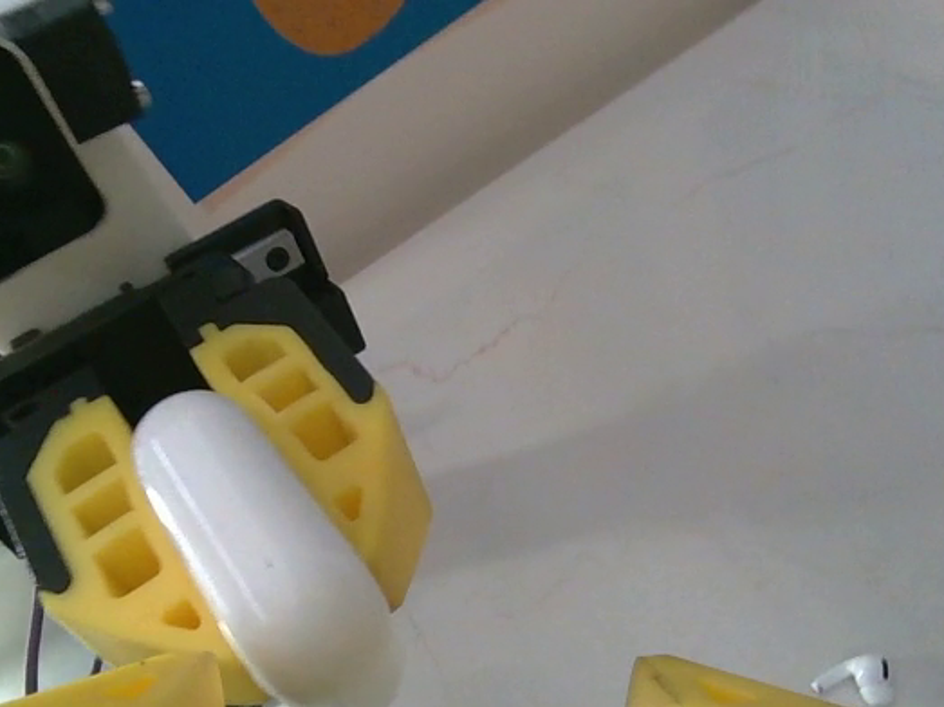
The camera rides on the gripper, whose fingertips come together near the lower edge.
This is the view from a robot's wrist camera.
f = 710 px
Is the white earbud @ (870, 671) on the left or right of the gripper as seen in the photo?
right
What's the approach distance from the fingertips to the white earbud @ (870, 671)? Answer in centimetres.
approx. 16.5 cm
